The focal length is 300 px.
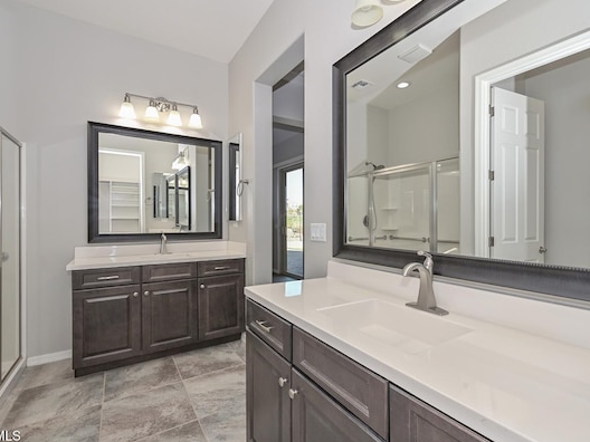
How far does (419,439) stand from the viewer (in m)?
0.62

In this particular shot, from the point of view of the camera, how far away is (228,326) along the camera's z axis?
2.83 m

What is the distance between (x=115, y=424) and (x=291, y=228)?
358 centimetres

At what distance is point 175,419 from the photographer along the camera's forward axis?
179 cm

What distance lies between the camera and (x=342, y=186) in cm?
169

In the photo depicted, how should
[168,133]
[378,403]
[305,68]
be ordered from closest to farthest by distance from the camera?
1. [378,403]
2. [305,68]
3. [168,133]

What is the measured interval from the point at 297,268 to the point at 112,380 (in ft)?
10.8

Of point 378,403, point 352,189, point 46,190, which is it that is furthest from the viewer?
point 46,190

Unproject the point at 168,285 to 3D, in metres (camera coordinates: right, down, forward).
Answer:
(-1.06, 0.54, 2.54)

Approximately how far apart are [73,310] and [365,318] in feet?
7.07

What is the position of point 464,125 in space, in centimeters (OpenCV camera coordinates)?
(65, -37, 116)

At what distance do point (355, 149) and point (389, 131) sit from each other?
8.3 inches

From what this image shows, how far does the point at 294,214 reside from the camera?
4742 millimetres

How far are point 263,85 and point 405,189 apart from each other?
6.50 ft

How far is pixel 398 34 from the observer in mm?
1356

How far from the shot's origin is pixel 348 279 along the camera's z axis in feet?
5.26

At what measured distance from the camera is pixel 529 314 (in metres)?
0.88

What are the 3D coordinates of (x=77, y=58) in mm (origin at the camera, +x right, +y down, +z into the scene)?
(-1910, -1431, 2664)

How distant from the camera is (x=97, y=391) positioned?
2092mm

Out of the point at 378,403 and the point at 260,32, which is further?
the point at 260,32

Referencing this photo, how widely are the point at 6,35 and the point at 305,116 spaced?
2459mm

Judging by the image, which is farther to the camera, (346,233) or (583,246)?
(346,233)

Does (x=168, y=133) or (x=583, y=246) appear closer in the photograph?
(x=583, y=246)
